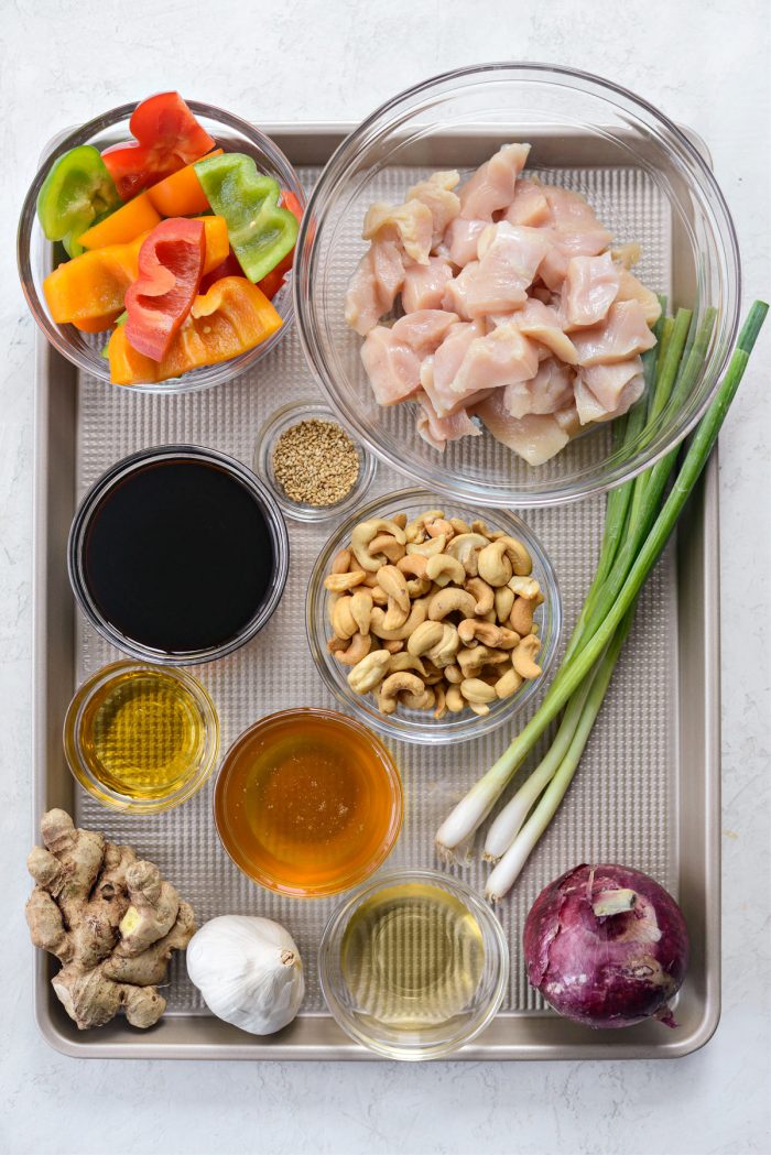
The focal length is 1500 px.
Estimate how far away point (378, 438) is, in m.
0.697
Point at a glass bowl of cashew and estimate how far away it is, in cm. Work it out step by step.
Position in the image: (433, 616)
Endpoints: (314, 567), (551, 664)
Apparent size = sqrt((551 - 314)**2 + (664 - 567)**2) = 256 px
Real size ~ 11.9 cm
Distance from the camera = focal length * real size / apparent size = 1500 * 11.9 / 256 = 69.7 cm
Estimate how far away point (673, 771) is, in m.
0.736
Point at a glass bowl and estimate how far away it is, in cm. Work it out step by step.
Position in the image: (567, 154)
Endpoints: (359, 434), (651, 105)
Apparent size = sqrt((651 - 359)**2 + (434 - 105)**2) = 440 px
Real size ~ 20.6 cm
Distance from the camera = focal length * real size / apparent size = 1500 * 20.6 / 440 = 70.2 cm
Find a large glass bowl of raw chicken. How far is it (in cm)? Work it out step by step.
Position in the image: (513, 282)
Endpoints: (399, 469), (628, 95)
Apparent size = sqrt((628 - 399)**2 + (469 - 95)**2) = 439 px
Real size ~ 20.2 cm
Distance from the camera = focal length * real size / apparent size = 1500 * 20.2 / 439 = 69.0 cm
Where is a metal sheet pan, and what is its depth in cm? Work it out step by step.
Position in the image: (603, 804)
Endpoints: (41, 444), (714, 957)
Apparent size = sqrt((714 - 41)**2 + (957 - 444)**2) = 846 px
Real size ~ 41.4 cm
Distance from the camera = focal length * real size / apparent size = 1500 * 41.4 / 846 = 73.4 cm
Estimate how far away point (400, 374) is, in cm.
67.5
